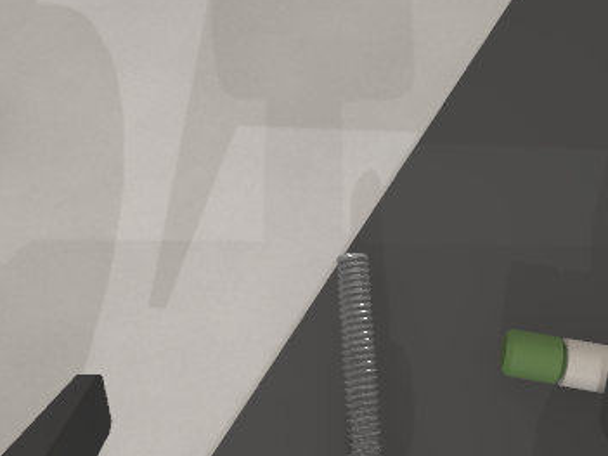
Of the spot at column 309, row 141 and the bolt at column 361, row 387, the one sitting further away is the spot at column 309, row 141.
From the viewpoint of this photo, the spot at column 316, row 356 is 11.4 cm away.
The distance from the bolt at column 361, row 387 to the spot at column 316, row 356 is 1.3 cm.
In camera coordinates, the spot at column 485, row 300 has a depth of 11.4 cm.
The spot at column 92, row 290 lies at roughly 12.5 cm from the camera.
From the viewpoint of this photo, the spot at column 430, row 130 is 12.7 cm away.
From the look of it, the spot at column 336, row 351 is 11.4 cm from the camera.
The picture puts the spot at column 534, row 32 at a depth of 13.3 cm.
